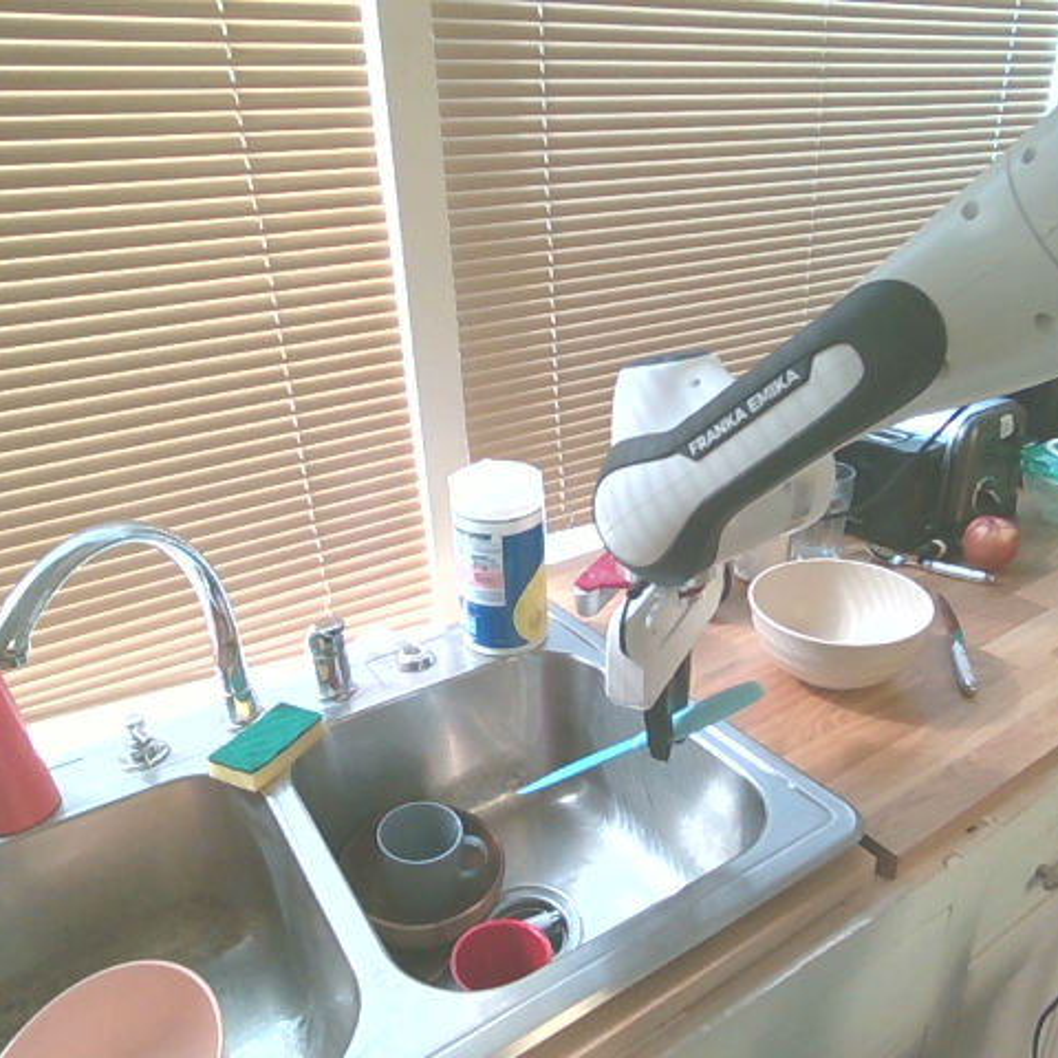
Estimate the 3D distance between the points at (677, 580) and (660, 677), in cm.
15.8
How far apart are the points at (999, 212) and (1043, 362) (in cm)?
7.5
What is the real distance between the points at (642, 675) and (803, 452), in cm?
25.1
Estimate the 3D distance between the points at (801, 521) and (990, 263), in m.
0.231
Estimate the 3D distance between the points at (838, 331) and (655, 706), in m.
0.401
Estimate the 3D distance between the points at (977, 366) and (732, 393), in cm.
12.4
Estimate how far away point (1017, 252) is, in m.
0.400
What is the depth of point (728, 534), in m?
0.549
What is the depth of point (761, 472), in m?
0.489
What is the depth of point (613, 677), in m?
0.673
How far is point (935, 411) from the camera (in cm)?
45.4
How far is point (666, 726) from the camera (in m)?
0.759
